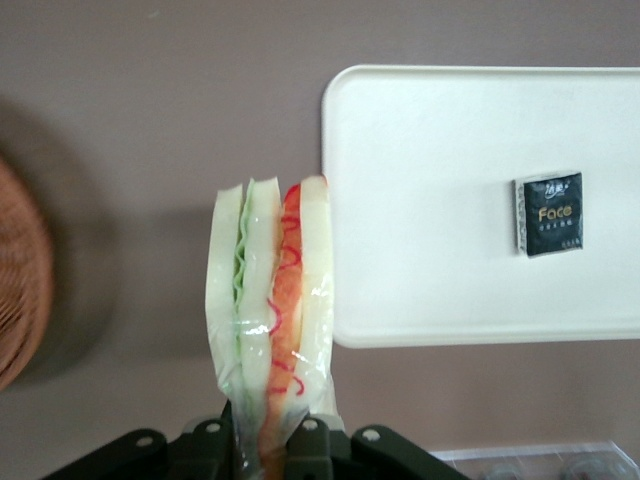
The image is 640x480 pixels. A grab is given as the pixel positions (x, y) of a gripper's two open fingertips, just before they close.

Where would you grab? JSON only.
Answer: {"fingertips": [[506, 219], [583, 205]]}

